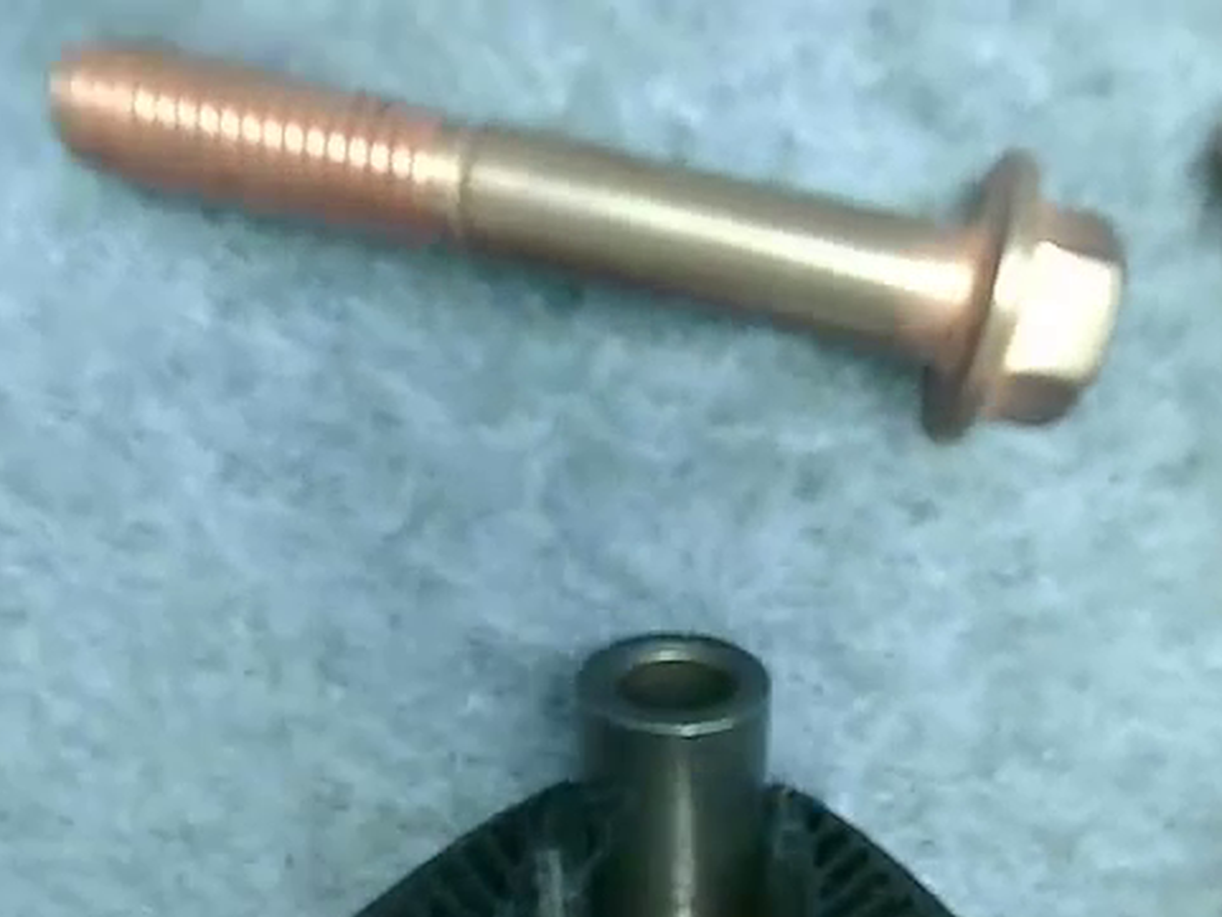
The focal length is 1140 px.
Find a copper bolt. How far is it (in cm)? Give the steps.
Position in the image: (600, 217)
Endpoints: (147, 189), (1115, 312)
Span in the image = √((1115 − 147)² + (312 − 189)²) = 976 px
Physical span ≈ 7.2 cm
Depth = focal length × physical span / span in the image = 1140 × 7.2 / 976 = 8.4 cm
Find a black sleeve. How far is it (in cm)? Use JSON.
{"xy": [674, 816], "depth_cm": 10.4}
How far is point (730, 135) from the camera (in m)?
0.09
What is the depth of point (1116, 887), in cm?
12.7
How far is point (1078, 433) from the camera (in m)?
0.10
